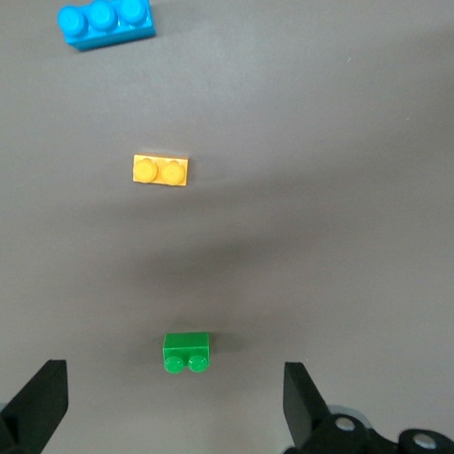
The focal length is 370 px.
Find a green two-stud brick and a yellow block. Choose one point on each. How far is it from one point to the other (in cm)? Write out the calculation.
Green two-stud brick: at (185, 349), depth ≈ 49.5 cm
Yellow block: at (150, 169), depth ≈ 42.0 cm
Offset across the image ≈ 23.3 cm
Depth offset = 49.5 - 42.0 = 7.5 cm
Distance = √(offset across the image² + depth offset²) = √(23.3² + 7.5²) = 24.5 cm
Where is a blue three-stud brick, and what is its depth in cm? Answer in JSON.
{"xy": [104, 23], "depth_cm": 36.8}
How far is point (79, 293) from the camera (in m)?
0.51
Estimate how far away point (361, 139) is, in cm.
45.4
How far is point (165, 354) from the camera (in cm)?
49.3
